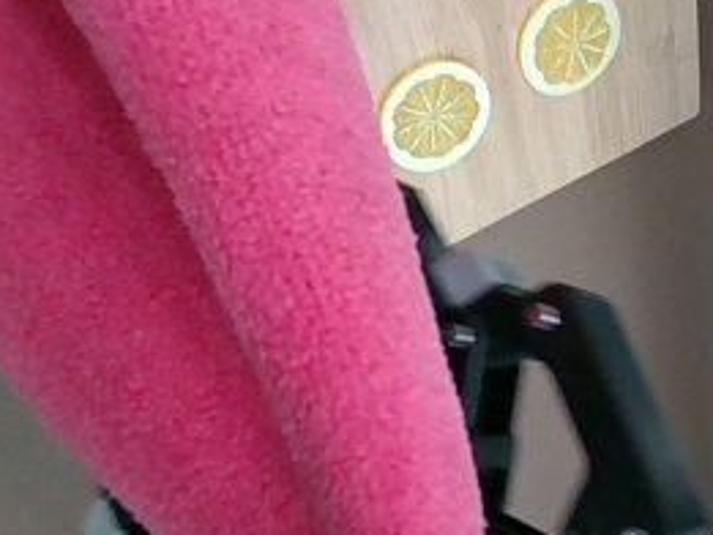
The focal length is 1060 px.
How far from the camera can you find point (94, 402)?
154 millimetres

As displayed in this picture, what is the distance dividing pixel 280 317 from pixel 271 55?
34 millimetres

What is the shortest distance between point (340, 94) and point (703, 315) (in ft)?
2.04

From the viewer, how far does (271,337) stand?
13.3 cm

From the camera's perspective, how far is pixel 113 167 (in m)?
0.16

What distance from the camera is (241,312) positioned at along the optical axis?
13.5 cm

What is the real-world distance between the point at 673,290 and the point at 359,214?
1.908ft

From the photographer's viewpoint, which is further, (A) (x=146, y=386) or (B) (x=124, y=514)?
(B) (x=124, y=514)

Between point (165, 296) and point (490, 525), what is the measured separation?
0.09 m

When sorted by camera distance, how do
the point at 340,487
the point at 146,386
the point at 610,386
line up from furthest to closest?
the point at 610,386 → the point at 146,386 → the point at 340,487

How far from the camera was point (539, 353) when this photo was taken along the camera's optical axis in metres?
0.22

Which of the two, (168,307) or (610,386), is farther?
(610,386)

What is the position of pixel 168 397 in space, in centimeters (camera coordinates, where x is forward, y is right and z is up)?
(14.9, -2.5, -1.8)

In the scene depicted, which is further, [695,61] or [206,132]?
[695,61]

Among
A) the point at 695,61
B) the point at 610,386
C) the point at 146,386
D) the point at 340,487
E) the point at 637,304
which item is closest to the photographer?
the point at 340,487

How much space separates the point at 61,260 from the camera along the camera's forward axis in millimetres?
160

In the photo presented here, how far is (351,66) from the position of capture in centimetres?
14.4

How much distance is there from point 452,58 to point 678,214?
8.77 inches

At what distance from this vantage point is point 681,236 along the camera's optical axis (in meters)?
0.65

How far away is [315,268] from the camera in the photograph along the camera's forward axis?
0.13 m

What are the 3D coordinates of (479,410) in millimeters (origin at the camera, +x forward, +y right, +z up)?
(219, 26, -30)

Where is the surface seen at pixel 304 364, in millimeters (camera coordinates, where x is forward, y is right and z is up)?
(131, -6, -12)

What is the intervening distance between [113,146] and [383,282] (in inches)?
1.98
